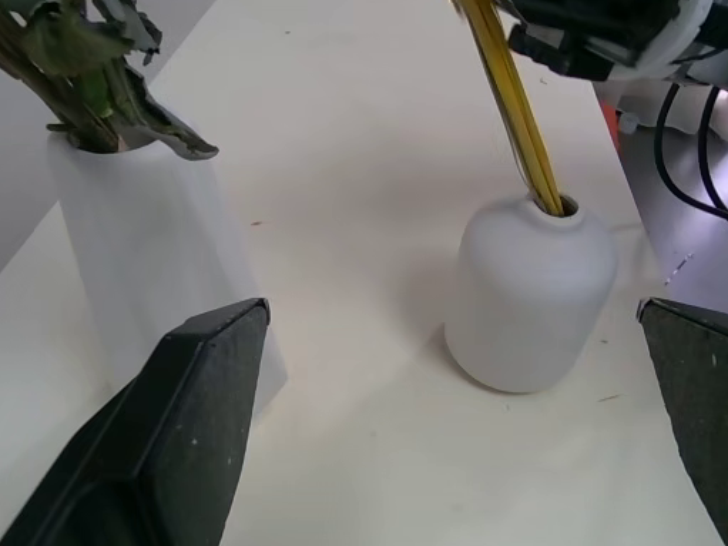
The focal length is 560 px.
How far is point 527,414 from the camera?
10.27 inches

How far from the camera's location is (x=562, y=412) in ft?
0.854

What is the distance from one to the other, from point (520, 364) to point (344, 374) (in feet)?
0.286

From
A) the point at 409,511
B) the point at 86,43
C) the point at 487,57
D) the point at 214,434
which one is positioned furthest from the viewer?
the point at 409,511

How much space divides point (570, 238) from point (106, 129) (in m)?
0.171

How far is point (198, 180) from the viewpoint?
0.201m

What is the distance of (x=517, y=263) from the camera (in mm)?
226

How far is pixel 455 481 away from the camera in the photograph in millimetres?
242

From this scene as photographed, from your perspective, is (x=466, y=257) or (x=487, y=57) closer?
(x=487, y=57)

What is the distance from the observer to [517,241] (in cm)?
22.6

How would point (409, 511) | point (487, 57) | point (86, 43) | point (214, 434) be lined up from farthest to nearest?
point (409, 511) > point (487, 57) > point (86, 43) > point (214, 434)

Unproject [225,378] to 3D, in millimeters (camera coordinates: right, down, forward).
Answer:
(-20, 15, 82)

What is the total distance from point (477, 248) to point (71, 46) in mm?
156

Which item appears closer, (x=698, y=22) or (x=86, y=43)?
(x=86, y=43)

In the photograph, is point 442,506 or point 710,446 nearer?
point 710,446

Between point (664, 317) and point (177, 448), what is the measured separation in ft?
0.257

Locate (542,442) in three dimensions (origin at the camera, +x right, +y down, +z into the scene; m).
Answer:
(0.081, 0.078, 0.251)

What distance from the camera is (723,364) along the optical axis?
0.075 m

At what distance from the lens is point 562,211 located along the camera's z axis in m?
0.230

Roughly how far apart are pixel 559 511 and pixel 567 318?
8.2 cm

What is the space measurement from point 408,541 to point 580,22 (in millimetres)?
203

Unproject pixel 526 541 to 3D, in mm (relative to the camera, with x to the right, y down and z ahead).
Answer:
(66, 109, 223)

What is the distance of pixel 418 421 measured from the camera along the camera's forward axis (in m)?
0.262
